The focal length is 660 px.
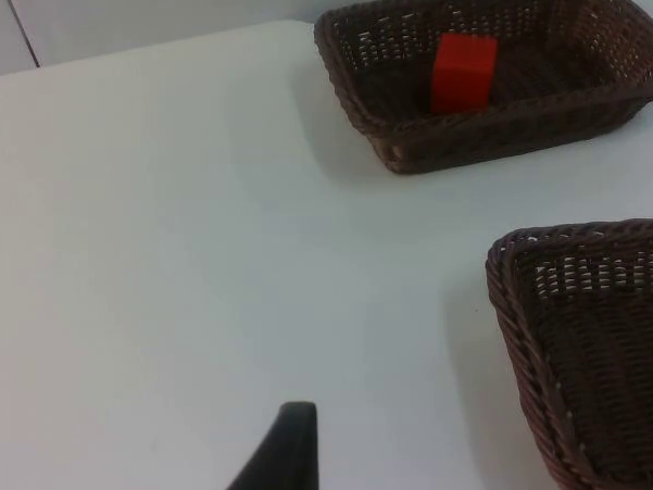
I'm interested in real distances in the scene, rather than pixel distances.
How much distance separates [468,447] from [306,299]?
15.8 centimetres

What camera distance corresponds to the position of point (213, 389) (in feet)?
1.473

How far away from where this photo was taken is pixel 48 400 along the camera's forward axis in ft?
1.476

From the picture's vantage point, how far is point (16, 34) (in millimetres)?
687

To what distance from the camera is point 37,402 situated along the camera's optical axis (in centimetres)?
44.9

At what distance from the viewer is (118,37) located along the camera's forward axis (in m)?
0.717

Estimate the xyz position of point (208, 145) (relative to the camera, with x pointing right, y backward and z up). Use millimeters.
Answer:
(-109, -620, 92)

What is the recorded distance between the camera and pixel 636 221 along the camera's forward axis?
45.0 cm

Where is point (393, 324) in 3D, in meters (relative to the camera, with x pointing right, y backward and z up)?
(0.049, -0.477, -0.057)

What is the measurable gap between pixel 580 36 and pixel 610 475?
1.458 feet

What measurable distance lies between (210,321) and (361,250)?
0.425ft

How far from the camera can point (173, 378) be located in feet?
1.498

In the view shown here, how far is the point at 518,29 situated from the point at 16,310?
20.59 inches

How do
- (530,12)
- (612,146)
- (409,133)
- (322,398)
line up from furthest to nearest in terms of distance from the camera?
(530,12) > (612,146) > (409,133) > (322,398)

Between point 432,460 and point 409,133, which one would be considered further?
point 409,133

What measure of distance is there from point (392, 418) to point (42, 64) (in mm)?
538

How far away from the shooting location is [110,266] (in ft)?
1.729

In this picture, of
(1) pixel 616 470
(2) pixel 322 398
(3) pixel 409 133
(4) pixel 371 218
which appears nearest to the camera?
(1) pixel 616 470

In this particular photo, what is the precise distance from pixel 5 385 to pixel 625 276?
1.416 feet

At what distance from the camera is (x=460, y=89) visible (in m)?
0.576

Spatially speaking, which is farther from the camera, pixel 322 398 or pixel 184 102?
pixel 184 102

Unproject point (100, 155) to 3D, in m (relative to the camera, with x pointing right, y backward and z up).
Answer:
(-0.206, -0.616, 0.081)

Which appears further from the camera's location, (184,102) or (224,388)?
(184,102)
